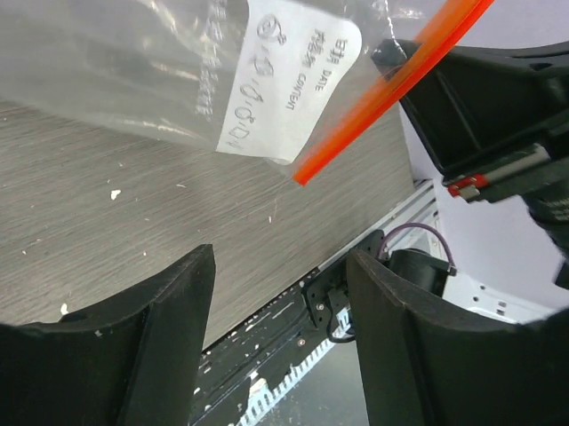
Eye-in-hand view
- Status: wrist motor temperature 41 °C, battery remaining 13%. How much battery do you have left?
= I have 13% of my battery remaining.
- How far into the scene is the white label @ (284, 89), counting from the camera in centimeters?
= 17.2
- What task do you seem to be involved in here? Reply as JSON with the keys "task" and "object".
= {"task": "handling a bag, perhaps to open or close it", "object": "clear bag with an orange strip along its edge"}
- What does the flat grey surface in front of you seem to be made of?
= It looks like wood or a wood-effect laminate, with a visible grain.
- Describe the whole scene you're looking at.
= A clear bag with an orange edge and a white writing panel is held up over a grey, wood-grained surface. Black robotic parts reach in from the right, and two dark gripper fingers show at the bottom. There is also a toothed white strip, some cabling and a pale area on the right.
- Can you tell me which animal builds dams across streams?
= The beaver.
